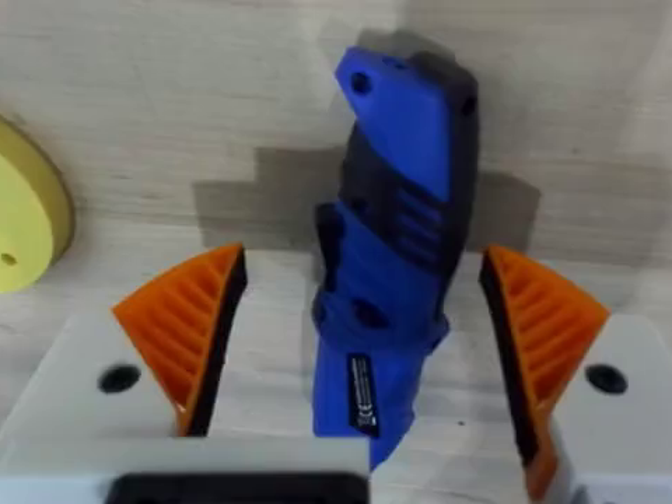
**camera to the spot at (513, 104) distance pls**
Maybe 187 millimeters.

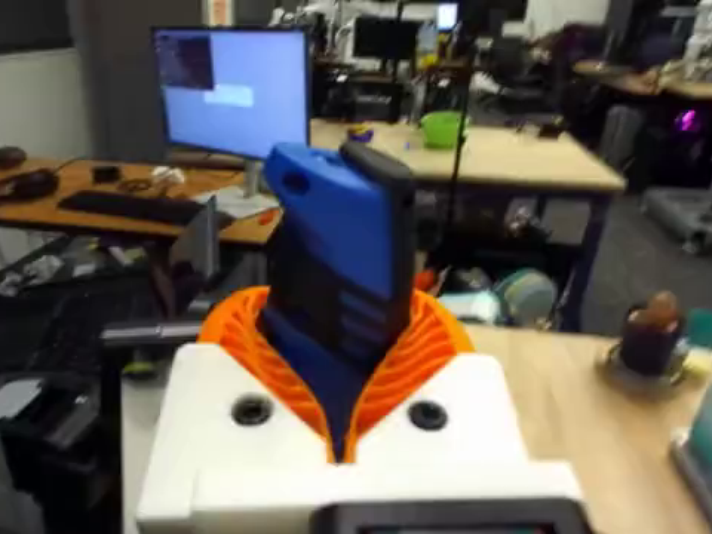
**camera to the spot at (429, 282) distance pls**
Maybe 1098 millimeters.

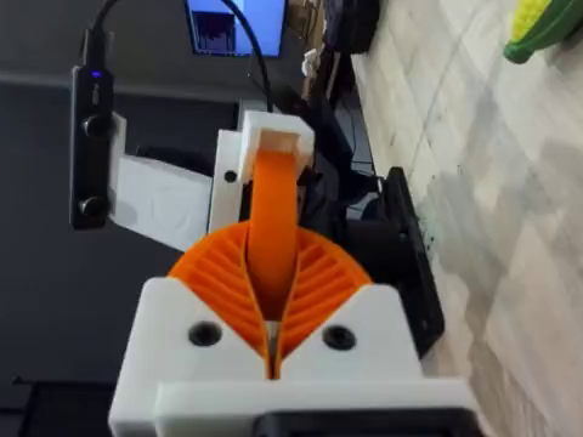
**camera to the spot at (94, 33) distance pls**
Maybe 302 millimeters.

